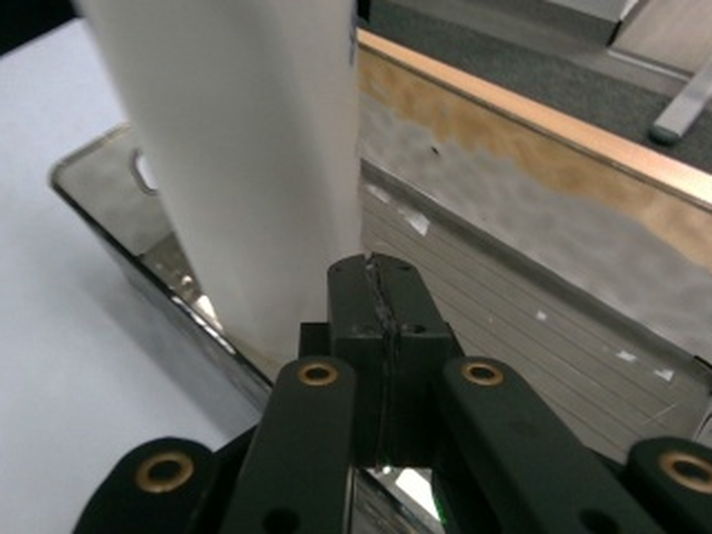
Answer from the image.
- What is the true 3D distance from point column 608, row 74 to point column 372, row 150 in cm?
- Roughly 136.3 cm.
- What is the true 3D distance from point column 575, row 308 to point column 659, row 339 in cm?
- Roughly 3.8 cm.
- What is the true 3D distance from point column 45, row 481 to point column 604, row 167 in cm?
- Roughly 26.5 cm.
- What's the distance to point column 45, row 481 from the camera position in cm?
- Somewhere near 19.7 cm.
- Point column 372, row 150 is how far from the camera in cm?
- I'd say 29.0 cm.
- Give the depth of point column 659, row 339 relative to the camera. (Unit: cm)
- 23.1 cm.
